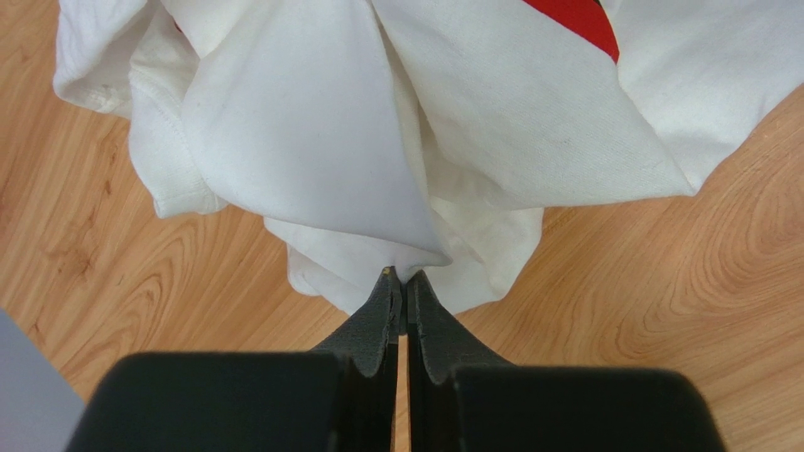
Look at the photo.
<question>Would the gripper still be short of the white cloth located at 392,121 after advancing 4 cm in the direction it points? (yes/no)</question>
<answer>No</answer>
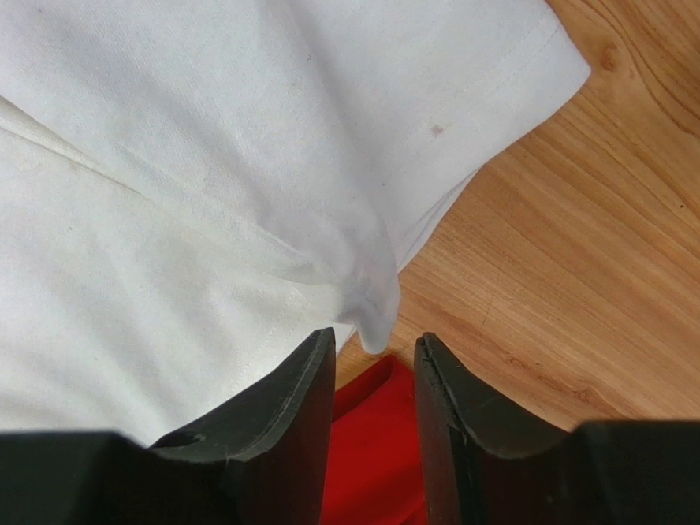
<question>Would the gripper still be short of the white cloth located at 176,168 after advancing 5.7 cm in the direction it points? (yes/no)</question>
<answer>No</answer>
